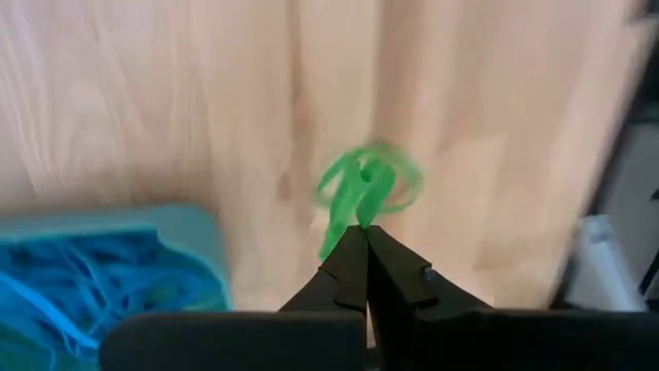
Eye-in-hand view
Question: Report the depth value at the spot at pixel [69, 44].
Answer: It's about 152 millimeters away.

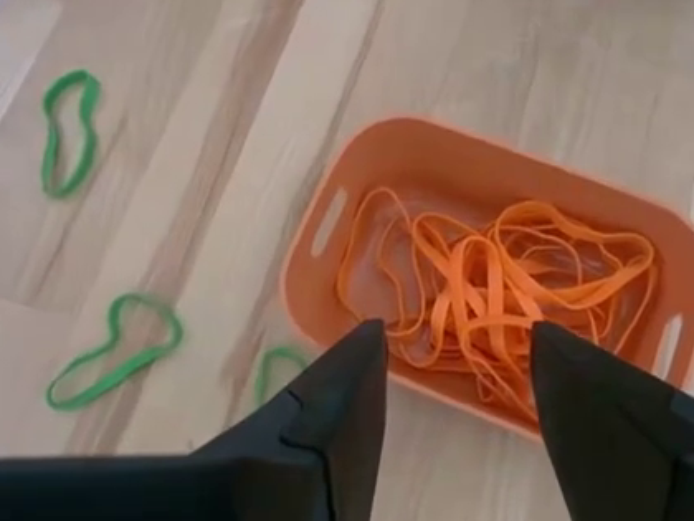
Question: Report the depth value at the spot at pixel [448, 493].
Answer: It's about 233 millimeters away.

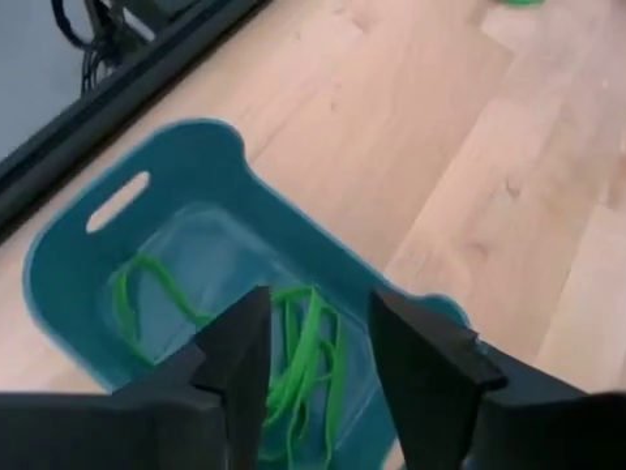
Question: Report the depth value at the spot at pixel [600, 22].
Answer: It's about 350 millimeters away.

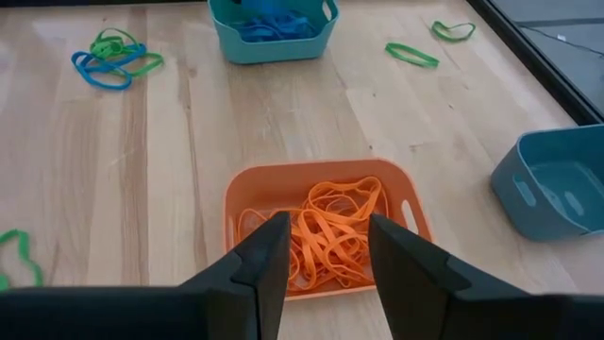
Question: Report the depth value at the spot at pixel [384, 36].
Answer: It's about 461 millimeters away.

